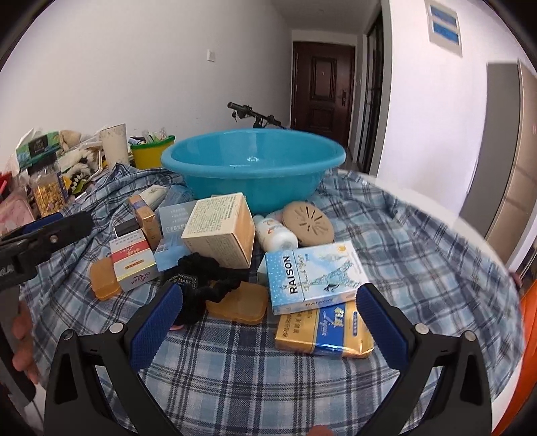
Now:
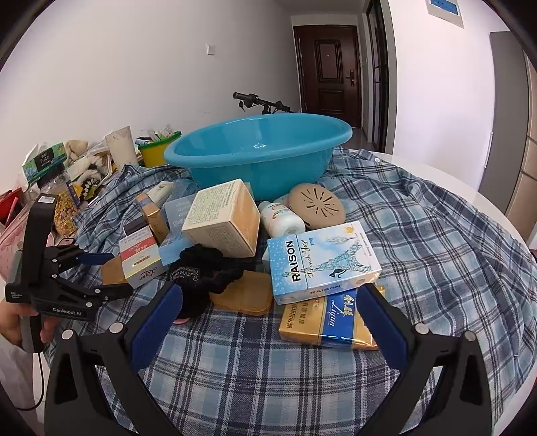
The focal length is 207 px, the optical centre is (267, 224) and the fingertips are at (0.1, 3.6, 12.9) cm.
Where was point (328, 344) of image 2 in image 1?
[320, 352]
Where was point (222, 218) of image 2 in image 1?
[224, 230]
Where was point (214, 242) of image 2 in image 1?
[212, 252]
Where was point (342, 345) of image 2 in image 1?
[333, 353]
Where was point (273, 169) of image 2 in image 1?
[268, 185]
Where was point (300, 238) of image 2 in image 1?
[296, 254]
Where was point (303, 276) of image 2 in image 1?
[300, 289]
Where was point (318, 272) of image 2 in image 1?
[313, 286]
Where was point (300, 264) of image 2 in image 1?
[297, 278]
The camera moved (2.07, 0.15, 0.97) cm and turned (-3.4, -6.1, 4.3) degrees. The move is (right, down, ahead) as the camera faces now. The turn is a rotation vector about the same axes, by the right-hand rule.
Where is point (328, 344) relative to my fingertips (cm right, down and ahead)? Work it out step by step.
Match in image 1: (320, 352)
Lens distortion: too large to triangulate
Estimated depth ≈ 13.6 cm
Right of the camera ≈ 4.7 cm
Down from the camera ≈ 9.4 cm
From the fingertips = (right, down, depth) − fingertips = (4.7, 9.4, 13.6) − (0.1, 3.6, 12.9) = (4.6, 5.8, 0.7) cm
Would the fingertips close on that exact spot? no
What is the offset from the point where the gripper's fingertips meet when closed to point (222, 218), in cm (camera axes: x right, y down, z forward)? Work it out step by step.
Match in image 1: (224, 230)
Lens distortion: small
With the camera's turn undone = (224, 230) rotated by (3.4, 6.1, -4.3) degrees = (247, 220)
Shift in x = 247 − 222 = 25 px
Pixels from centre = 247 − 267 = -20 px
Depth = (focal length × move right − pixels from centre × move ahead) ÷ shift = (207 × 2.07 − (-20) × 0.97) ÷ 25 = (428.49 − (-19.4)) ÷ 25 = 447.89 ÷ 25 = 17.9 cm
Right of the camera = (x − centre x) × depth ÷ focal length = (222 − 267) × 17.9 ÷ 207 = -3.9 cm
Down from the camera = (y − centre y) × depth ÷ focal length = (218 − 224) × 17.9 ÷ 207 = -0.5 cm
From the fingertips = (right, down, depth) − fingertips = (-3.9, -0.5, 17.9) − (0.1, 3.6, 12.9) = (-4.0, -4.1, 5.0) cm
Would the fingertips close on that exact spot? no
